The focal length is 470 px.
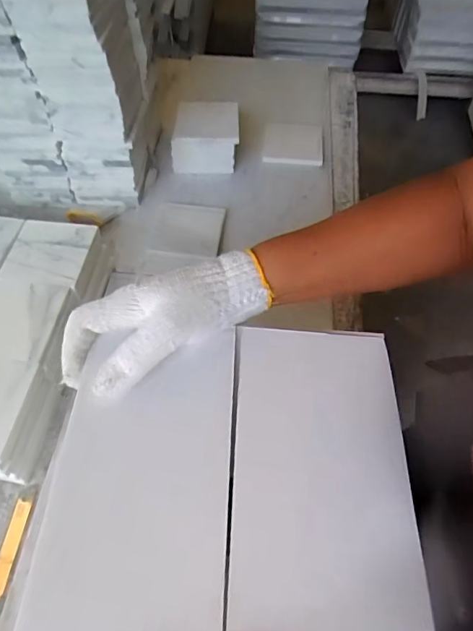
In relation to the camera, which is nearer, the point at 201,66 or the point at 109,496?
the point at 109,496

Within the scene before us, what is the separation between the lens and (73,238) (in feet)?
1.919

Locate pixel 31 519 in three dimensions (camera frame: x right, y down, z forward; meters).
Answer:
(-0.206, 0.202, 0.486)

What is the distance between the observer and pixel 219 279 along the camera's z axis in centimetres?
33.2

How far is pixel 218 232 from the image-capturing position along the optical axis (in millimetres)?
687

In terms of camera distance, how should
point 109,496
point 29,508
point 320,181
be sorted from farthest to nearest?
point 320,181, point 29,508, point 109,496

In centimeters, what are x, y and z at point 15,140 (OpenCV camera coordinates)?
(-30.6, -24.2, 61.9)

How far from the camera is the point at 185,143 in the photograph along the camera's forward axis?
703 mm

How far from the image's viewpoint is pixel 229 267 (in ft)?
1.107

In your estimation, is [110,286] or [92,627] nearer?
[92,627]

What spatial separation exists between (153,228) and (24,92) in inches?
9.45

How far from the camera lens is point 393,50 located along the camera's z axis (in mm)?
2329

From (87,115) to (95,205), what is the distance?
0.531 feet

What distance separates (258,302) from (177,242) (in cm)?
34.4

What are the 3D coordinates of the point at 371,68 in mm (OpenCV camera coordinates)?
(673, -1233, 2281)

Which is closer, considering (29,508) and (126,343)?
(126,343)

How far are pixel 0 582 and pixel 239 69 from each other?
947 millimetres

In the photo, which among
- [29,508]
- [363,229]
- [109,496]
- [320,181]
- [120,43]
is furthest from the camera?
[320,181]

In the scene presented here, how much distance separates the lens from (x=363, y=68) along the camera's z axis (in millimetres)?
2309

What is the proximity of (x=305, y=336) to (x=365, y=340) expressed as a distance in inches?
1.70

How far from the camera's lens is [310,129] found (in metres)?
0.817

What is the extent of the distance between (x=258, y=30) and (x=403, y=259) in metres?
2.125

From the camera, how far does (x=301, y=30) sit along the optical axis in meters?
2.061
